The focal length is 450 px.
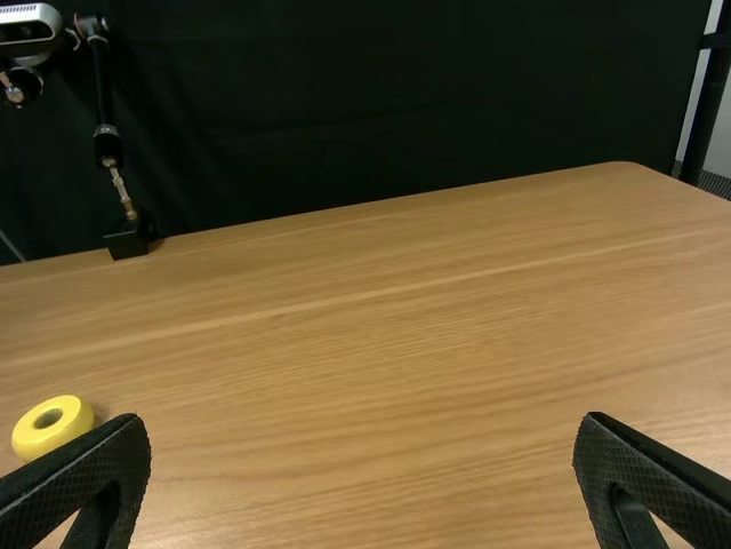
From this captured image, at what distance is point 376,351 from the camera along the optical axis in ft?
1.158

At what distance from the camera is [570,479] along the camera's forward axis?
0.241 metres

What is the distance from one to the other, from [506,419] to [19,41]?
1.740ft

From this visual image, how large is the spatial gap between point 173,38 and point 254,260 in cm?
36.4

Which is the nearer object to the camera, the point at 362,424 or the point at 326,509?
the point at 326,509

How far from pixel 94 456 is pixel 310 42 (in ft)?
2.215

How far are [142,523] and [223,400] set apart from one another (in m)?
0.094

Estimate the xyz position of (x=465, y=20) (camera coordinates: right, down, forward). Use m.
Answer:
(0.157, -0.376, 0.644)

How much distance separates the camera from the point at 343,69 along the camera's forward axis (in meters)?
0.662

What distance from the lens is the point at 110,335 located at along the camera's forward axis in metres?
0.420

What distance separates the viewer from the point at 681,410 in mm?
270

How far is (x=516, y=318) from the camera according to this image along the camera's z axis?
36.6 centimetres

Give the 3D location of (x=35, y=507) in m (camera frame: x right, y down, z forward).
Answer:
(-0.048, 0.034, 0.065)

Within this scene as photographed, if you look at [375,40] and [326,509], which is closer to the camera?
[326,509]

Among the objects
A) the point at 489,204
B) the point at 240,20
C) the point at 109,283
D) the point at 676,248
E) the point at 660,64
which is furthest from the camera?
the point at 660,64

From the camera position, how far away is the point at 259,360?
36.1 cm

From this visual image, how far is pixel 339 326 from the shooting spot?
38.8cm

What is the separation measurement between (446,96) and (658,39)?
339mm

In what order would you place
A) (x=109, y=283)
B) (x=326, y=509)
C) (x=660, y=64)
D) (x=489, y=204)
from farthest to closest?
1. (x=660, y=64)
2. (x=489, y=204)
3. (x=109, y=283)
4. (x=326, y=509)

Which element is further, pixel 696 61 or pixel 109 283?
pixel 696 61

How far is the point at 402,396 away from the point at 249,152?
53.0cm

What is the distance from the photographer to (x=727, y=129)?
4.065ft

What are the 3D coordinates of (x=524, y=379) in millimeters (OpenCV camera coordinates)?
(116, 71, 308)
